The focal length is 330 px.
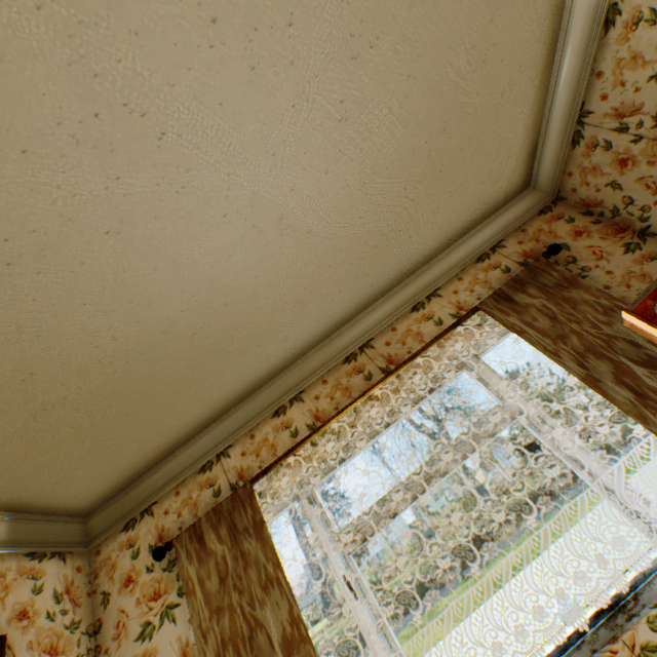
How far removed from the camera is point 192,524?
260 cm

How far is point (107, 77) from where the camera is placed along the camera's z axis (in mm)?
1323

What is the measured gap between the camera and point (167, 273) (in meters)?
1.95

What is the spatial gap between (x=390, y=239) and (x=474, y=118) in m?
1.04

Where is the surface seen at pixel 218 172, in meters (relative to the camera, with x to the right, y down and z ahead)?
(-0.59, -0.83, 1.76)

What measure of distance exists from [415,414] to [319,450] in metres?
69.2

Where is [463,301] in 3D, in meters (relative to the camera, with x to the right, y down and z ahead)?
(1.24, -0.25, 3.01)

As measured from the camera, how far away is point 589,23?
2.21 metres

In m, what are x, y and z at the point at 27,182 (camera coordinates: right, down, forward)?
(-1.28, -0.62, 1.39)

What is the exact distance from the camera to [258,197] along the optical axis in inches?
76.9

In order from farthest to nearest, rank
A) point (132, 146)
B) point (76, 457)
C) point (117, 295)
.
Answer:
point (76, 457) > point (117, 295) > point (132, 146)

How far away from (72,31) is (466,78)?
2180 mm

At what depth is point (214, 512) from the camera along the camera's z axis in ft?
8.50

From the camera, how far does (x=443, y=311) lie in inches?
119

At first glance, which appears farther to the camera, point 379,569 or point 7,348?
point 379,569

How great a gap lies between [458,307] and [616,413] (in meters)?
68.0

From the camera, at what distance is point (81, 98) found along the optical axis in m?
1.32

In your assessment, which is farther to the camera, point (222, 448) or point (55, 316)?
point (222, 448)

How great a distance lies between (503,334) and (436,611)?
73.9m

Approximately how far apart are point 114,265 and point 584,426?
231 feet

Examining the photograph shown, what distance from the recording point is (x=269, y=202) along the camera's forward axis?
2.01 metres

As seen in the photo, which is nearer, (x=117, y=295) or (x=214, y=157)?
(x=214, y=157)

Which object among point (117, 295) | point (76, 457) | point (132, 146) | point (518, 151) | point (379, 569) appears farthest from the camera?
point (379, 569)
